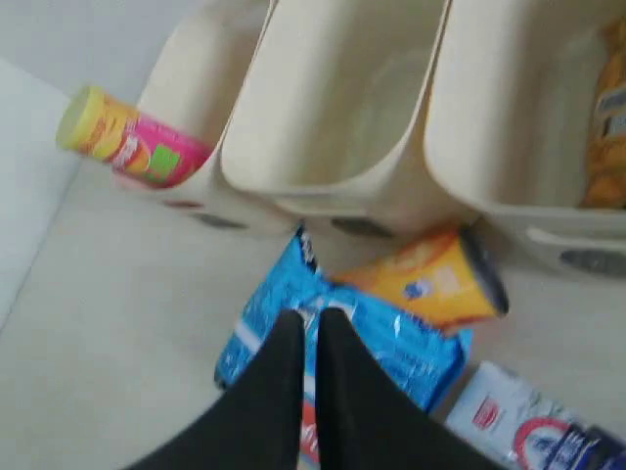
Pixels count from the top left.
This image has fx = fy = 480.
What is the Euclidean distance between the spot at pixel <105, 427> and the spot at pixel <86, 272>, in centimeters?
Around 27.2 centimeters, point to point.
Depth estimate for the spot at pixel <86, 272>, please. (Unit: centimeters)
I'd estimate 76.3 centimeters.
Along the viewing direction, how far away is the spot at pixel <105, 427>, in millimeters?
I'd say 572 millimeters.
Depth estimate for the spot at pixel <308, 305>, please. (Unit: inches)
It's 12.2 inches away.
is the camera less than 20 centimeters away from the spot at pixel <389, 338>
no
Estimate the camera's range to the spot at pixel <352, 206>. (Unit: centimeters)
That's 32.1 centimeters.
